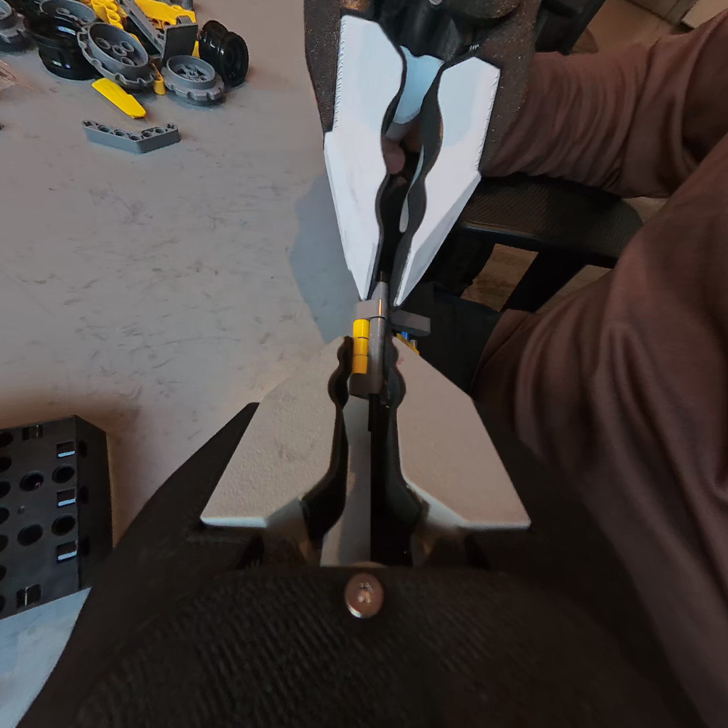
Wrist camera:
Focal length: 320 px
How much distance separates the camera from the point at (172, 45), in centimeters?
22.5 cm

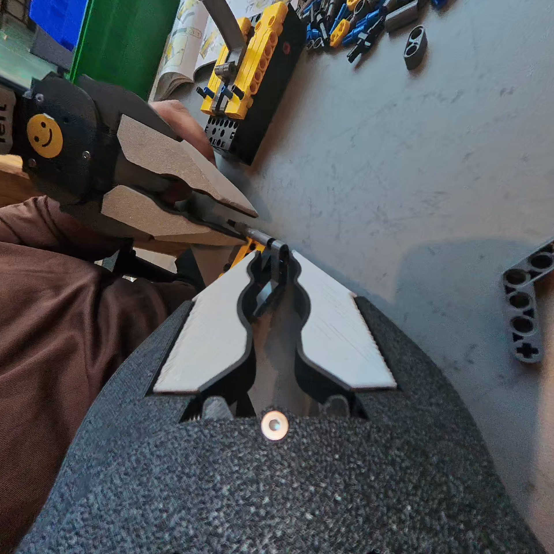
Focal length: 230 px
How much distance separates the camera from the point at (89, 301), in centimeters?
29.0 cm

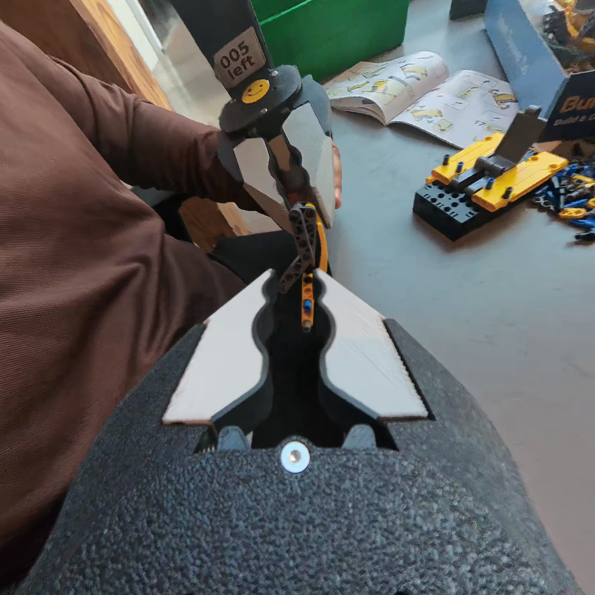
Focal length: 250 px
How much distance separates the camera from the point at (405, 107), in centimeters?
34.8 cm

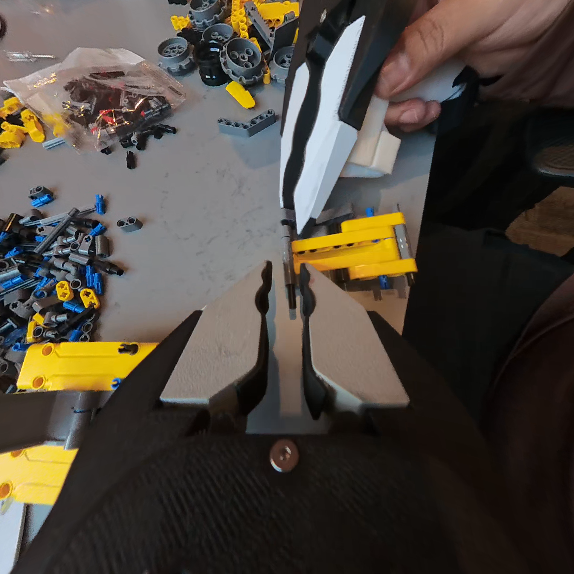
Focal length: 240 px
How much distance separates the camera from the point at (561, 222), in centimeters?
86.9 cm

